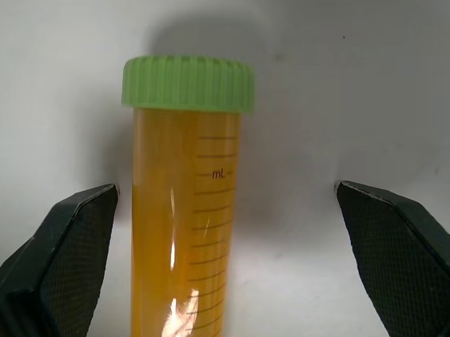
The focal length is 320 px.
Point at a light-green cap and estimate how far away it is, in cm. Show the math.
Location: (193, 83)
Endpoints: (123, 80), (253, 86)
Span in the image = sqrt((253 - 123)**2 + (86 - 80)**2) = 130 px
Actual span ~ 3.2 cm
Depth = focal length * actual span / span in the image = 320 * 3.2 / 130 = 7.9 cm
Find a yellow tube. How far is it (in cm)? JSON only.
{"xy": [185, 150], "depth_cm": 7.8}
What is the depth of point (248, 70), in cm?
8.0
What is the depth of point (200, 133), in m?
0.077
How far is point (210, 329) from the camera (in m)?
0.093
